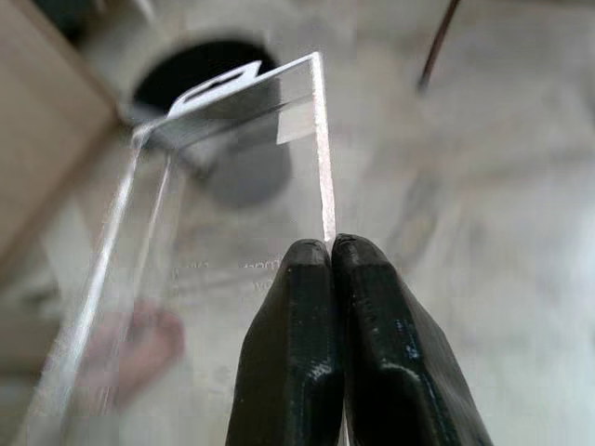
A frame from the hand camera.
As far as I can tell, the spot at (65,94) is 87.4 centimetres from the camera.
The real-world distance between the spot at (348,275) and the spot at (495,220) is approximately 81.3 centimetres.
When the spot at (28,64) and the spot at (242,367) are compared by distance to the camera, the closer is the spot at (242,367).
The image puts the spot at (105,100) at a depth of 95.7 centimetres.
Measured from the camera, the spot at (495,220) is 78.5 centimetres away.
Comparing the spot at (82,89) with the spot at (348,275), the object at greater depth is the spot at (82,89).
The distance separating the spot at (105,100) and the spot at (82,89) is roughly 6.4 centimetres.
